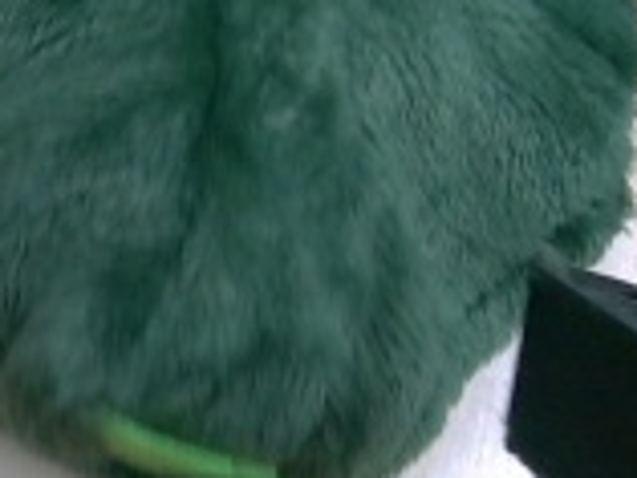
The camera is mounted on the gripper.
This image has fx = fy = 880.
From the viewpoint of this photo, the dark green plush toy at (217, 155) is 13 centimetres away.
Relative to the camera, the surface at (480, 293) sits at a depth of 14 centimetres.
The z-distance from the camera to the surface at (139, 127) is 12 centimetres.
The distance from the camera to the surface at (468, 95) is 15 centimetres.
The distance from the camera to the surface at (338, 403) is 13 centimetres.
